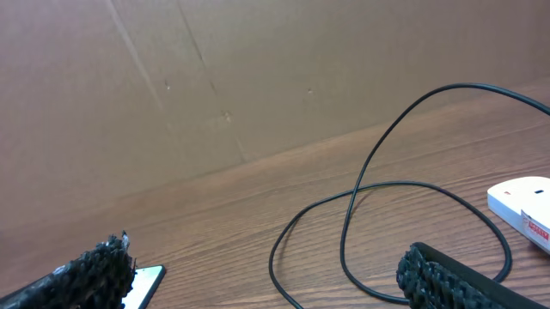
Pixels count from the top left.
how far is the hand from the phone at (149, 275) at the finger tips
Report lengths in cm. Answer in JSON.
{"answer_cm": 38.3}

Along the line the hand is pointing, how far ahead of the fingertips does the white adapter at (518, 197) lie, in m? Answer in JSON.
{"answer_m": 0.165}

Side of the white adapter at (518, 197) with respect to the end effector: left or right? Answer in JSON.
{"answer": "right"}

